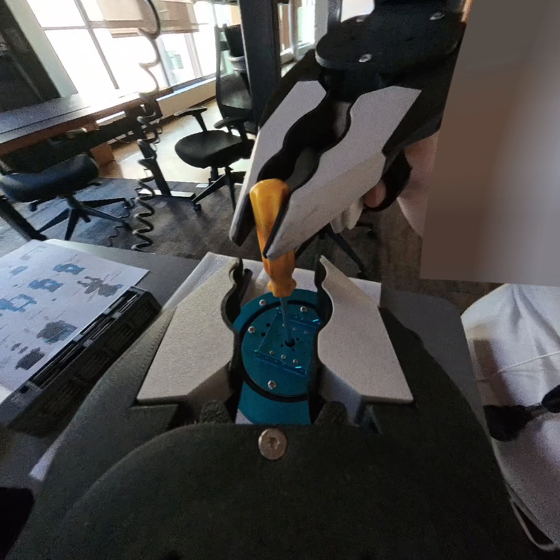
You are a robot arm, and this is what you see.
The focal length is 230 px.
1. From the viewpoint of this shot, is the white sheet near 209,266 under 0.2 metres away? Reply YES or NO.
NO.
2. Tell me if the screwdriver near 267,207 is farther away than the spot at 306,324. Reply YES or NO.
NO.
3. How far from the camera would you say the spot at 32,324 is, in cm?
32.5 centimetres.
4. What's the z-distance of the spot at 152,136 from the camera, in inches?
140.8 inches.
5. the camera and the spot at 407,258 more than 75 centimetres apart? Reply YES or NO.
YES.
